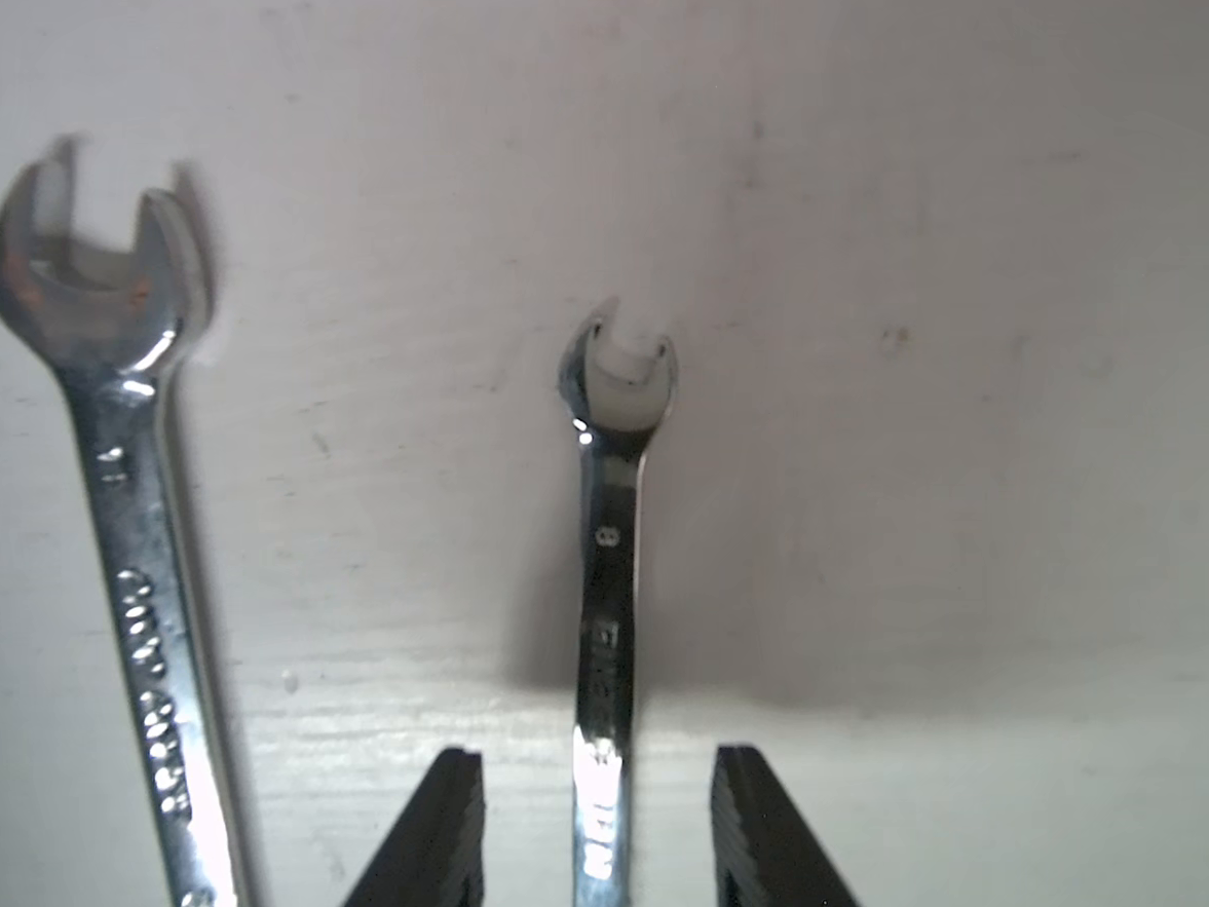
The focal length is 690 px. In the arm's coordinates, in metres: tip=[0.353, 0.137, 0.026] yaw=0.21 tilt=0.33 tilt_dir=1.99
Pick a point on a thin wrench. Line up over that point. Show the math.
Thin wrench: at (609, 545)
Where the gripper would land: (593, 730)
Error right in the image ≈ 0.003 m
Error up in the image ≈ 0.028 m
Image right, in the arm's axes = (cos(yaw), sin(yaw)) = (cos(0.21), sin(0.21)) = (0.978, 0.208)
Image up, in the arm's axes = (-sin(yaw), cos(yaw)) = (-0.208, 0.978)
Move = error right × image right + error up × image up = 0.003 × (0.978, 0.208) + 0.028 × (-0.208, 0.978) = (-0.003, 0.028) m
Goal = tip + move = (0.353, 0.137) + (-0.003, 0.028) = (0.350, 0.165) m
Distance to move = √((-0.003)² + 0.028²) = 0.028 m
Lined up before the move (within 0.02 m)? 0.028 ≥ 0.02, so no
